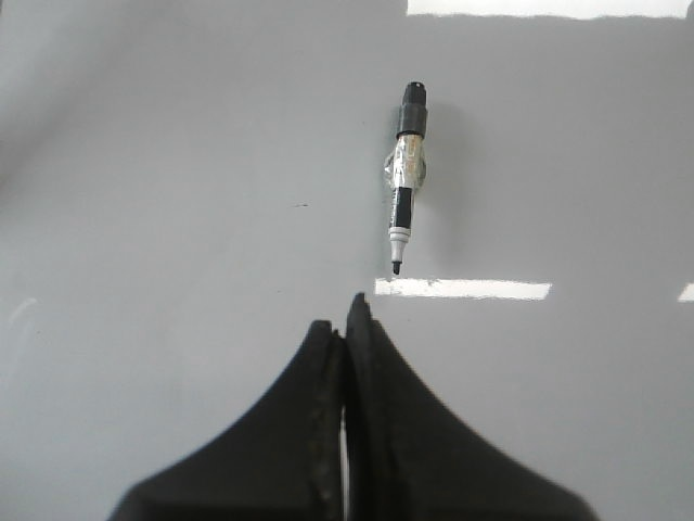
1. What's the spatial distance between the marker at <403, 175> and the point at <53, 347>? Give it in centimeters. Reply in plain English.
A string stretched from the marker at <403, 175> to the point at <53, 347> would measure 26.2 centimeters.
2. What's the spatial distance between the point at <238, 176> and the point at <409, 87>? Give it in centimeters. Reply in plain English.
A string stretched from the point at <238, 176> to the point at <409, 87> would measure 13.9 centimeters.
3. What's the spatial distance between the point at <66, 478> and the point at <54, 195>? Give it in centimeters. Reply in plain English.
A string stretched from the point at <66, 478> to the point at <54, 195> would measure 18.9 centimeters.
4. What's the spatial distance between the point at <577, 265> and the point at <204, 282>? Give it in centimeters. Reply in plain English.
A string stretched from the point at <577, 265> to the point at <204, 282> would measure 25.9 centimeters.
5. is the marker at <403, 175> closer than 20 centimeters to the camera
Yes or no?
No.
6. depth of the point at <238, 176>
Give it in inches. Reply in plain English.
The camera is separated from the point at <238, 176> by 15.1 inches.
